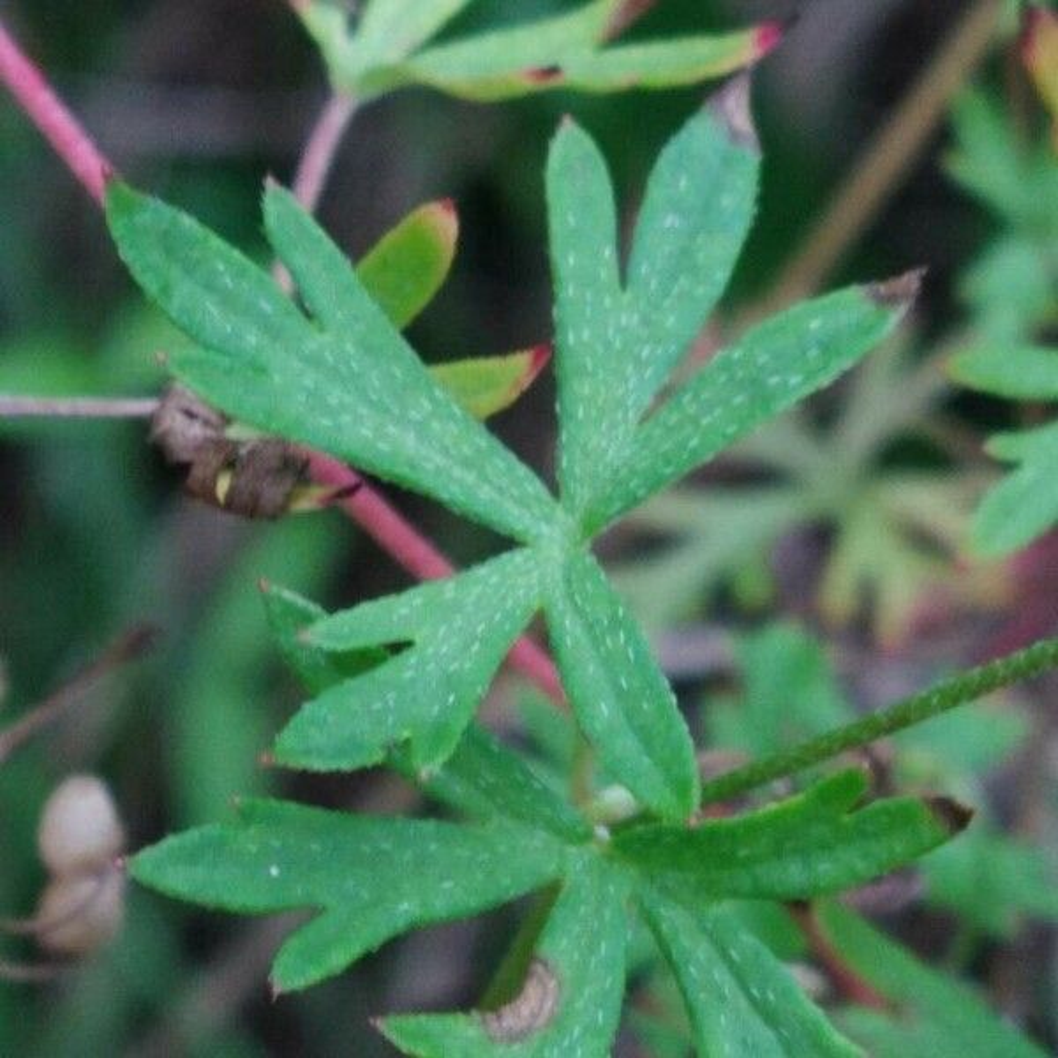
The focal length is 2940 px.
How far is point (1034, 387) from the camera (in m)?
0.147
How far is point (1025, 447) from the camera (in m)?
0.146
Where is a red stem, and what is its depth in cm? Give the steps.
Pixel: (420, 556)
Edge pixels: (311, 454), (565, 699)
Apparent span = √((565 − 311)² + (699 − 454)²) = 353 px
Actual span ≈ 1.7 cm
Distance = focal length × actual span / apparent span = 2940 × 1.7 / 353 = 14.2 cm
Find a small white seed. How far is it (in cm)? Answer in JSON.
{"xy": [80, 826], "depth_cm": 14.4}
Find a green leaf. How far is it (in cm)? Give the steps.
Pixel: (320, 364)
Edge pixels: (108, 201), (545, 529)
Apparent span = √((545 − 108)² + (529 − 201)²) = 546 px
Actual span ≈ 2.4 cm
Distance = focal length × actual span / apparent span = 2940 × 2.4 / 546 = 12.9 cm
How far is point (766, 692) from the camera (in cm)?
18.1
